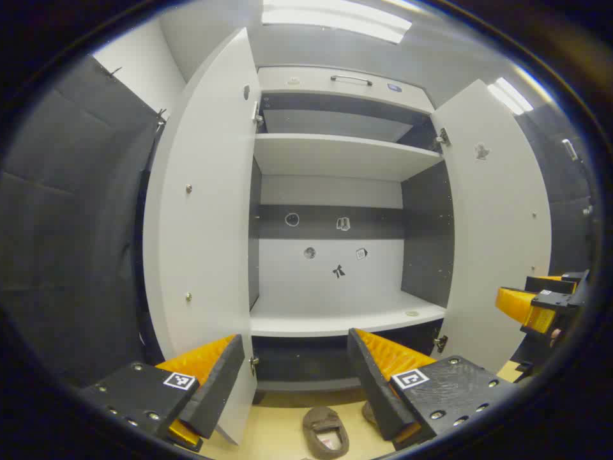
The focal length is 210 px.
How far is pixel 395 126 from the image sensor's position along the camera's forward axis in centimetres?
55.4

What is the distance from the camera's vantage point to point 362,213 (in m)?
0.643

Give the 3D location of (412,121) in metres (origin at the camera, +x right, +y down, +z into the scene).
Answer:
(0.349, -0.395, 0.504)

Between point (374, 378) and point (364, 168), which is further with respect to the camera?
point (364, 168)

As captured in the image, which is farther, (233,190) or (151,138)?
(151,138)

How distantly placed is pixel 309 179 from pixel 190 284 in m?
0.555

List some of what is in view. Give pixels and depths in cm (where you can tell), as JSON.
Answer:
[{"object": "shoe cabinet", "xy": [337, 156], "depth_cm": 49.8}, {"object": "brown shoe", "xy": [326, 432]}]

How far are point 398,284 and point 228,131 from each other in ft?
2.277

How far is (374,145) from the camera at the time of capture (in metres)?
0.426

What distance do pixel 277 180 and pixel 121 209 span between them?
88.3 centimetres

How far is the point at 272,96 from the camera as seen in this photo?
434mm

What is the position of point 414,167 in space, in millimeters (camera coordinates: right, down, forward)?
(327, -210, 524)

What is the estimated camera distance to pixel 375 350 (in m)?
0.108

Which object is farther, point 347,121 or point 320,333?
point 347,121

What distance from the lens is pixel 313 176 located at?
0.635 meters

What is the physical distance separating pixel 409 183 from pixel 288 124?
0.457 meters

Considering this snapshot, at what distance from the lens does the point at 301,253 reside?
0.617 meters

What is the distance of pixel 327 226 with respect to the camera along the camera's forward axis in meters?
0.628
